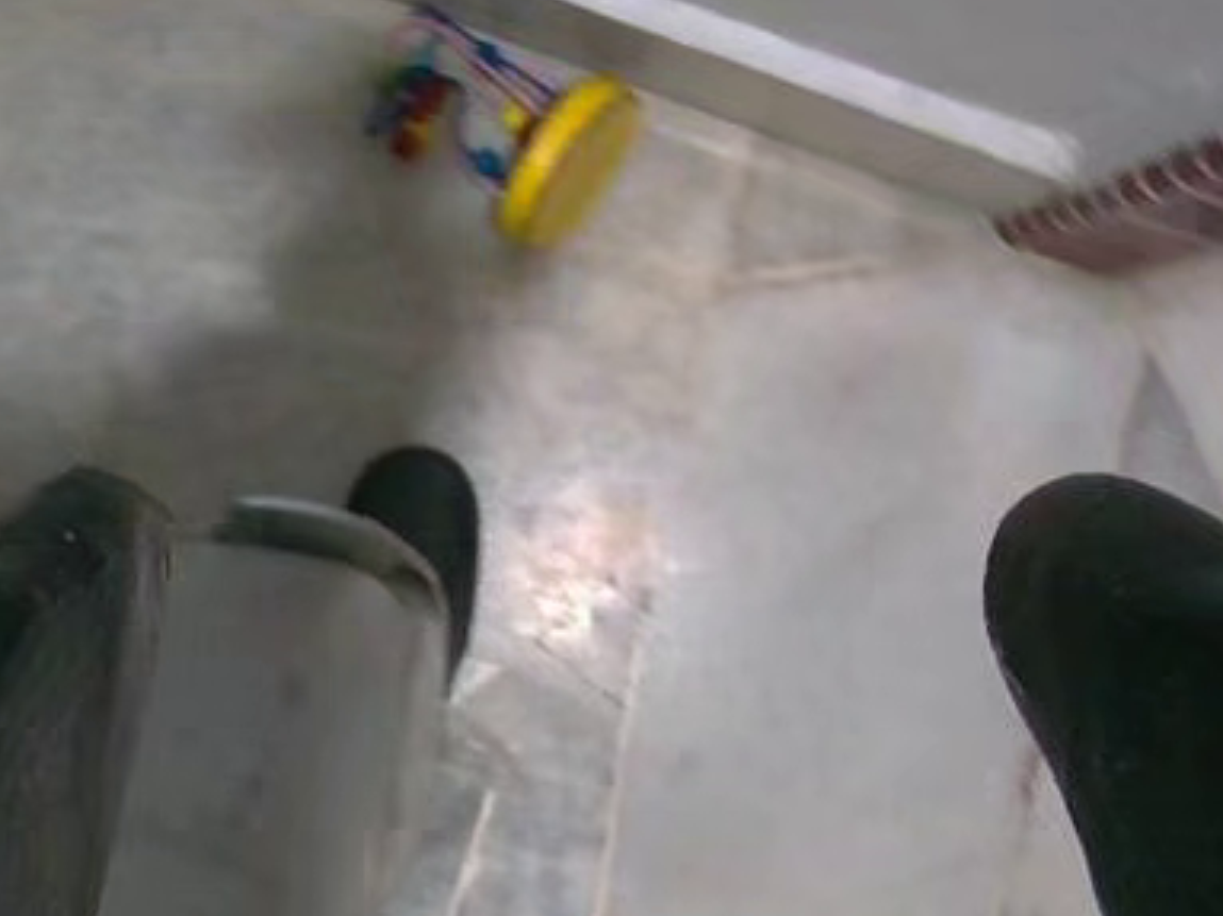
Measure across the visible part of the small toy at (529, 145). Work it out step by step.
Actual size ≈ 12.0 cm
Edges: (380, 87), (612, 178)
Size in pixels = √((612 − 380)² + (178 − 87)²) = 249 px
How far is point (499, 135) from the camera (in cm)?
62.1
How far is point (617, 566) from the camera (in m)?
0.636
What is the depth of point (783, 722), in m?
0.637
